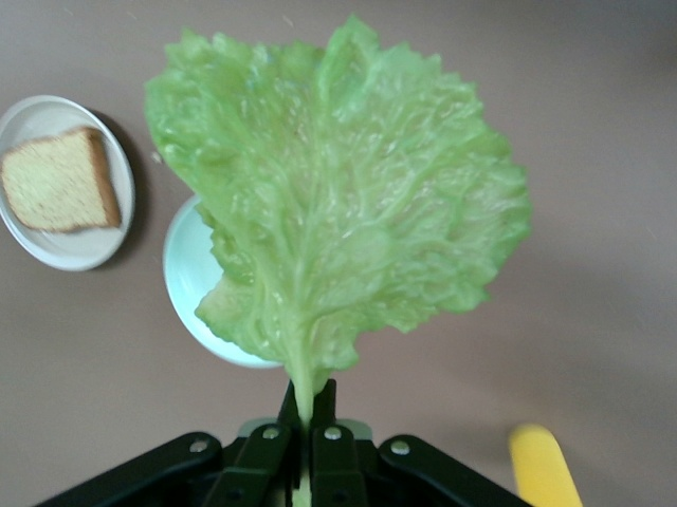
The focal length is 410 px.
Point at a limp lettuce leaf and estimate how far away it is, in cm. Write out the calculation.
Pixel: (365, 206)
Opposite edges: (223, 35), (420, 323)
Size in the image = √((420 − 223)² + (323 − 35)²) = 349 px
Actual size ≈ 11.9 cm
Distance = focal length × actual size ÷ size in the image = 410 × 11.9 ÷ 349 = 14.0 cm
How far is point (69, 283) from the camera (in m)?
0.53
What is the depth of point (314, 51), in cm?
12.7
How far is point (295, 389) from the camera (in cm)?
14.1
